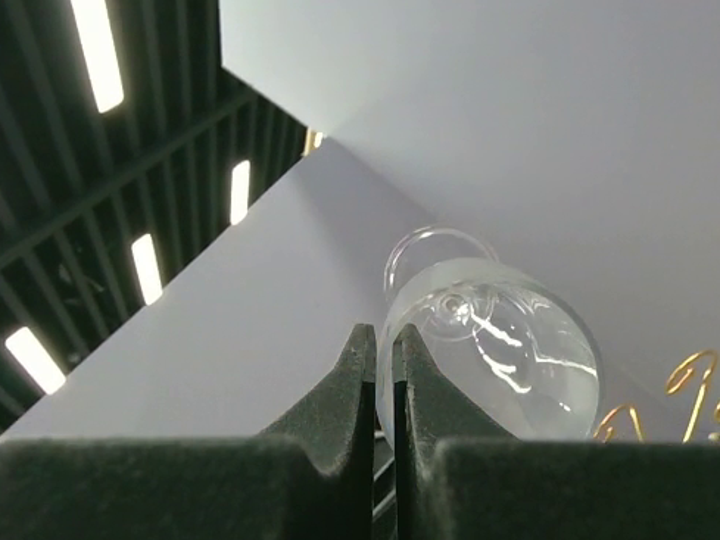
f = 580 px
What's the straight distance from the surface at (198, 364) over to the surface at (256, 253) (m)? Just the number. 0.217
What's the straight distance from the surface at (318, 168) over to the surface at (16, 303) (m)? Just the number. 2.065
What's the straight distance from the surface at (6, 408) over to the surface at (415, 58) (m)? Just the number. 3.087
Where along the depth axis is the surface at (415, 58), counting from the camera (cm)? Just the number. 88.2
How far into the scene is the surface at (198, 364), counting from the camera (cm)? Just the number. 94.9
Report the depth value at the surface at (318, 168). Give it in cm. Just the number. 112.7
